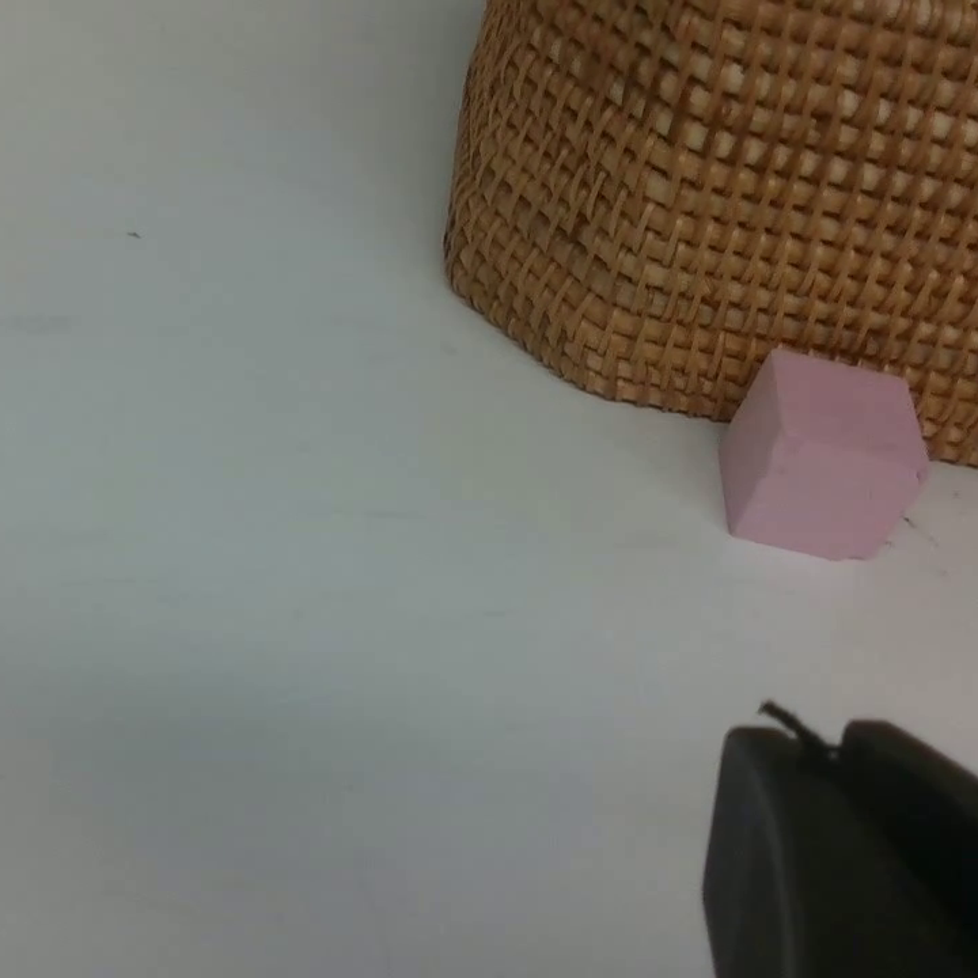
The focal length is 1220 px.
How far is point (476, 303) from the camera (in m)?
0.36
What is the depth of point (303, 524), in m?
0.29
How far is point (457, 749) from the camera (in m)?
0.25
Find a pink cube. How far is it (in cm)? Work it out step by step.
Position in the image: (823, 457)
Opposite edges: (725, 434), (922, 482)
Apparent size = sqrt((922 - 725)^2 + (482 - 434)^2) = 203 px
Actual size: about 4.9 cm
Distance = focal length * actual size / apparent size = 1220 * 4.9 / 203 = 29.4 cm
